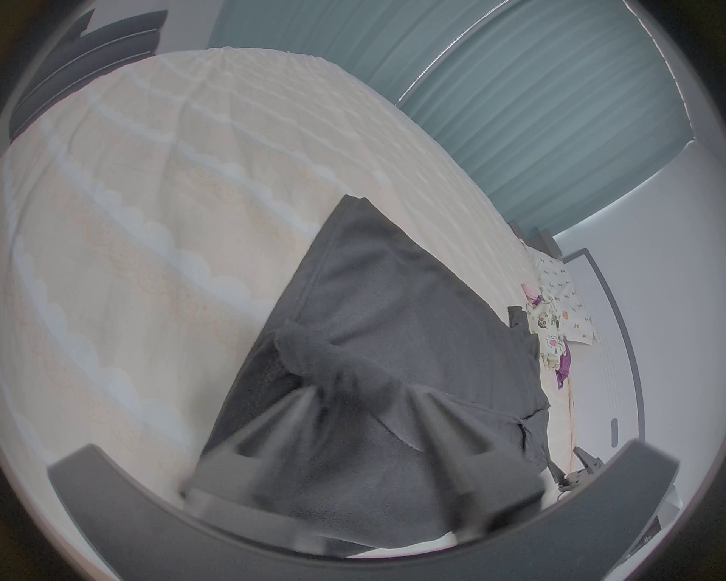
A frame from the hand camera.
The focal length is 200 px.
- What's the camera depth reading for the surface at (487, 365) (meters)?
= 0.223
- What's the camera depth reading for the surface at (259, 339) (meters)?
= 0.102
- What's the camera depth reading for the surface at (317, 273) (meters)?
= 0.134
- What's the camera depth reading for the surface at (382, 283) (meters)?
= 0.165
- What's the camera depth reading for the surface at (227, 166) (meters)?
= 0.125
